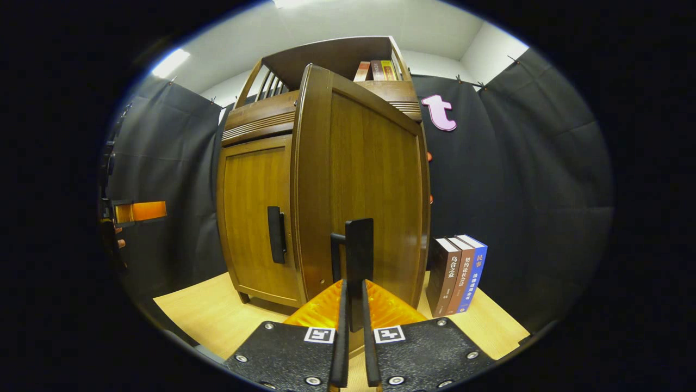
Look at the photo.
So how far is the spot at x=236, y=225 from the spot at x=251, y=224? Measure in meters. 0.051 m
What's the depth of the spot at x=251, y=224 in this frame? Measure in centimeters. 33.9 cm
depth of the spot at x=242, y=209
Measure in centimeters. 34.1 cm
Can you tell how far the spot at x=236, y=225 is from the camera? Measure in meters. 0.347 m
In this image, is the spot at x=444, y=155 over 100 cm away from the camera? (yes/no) No
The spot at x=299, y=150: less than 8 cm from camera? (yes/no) No
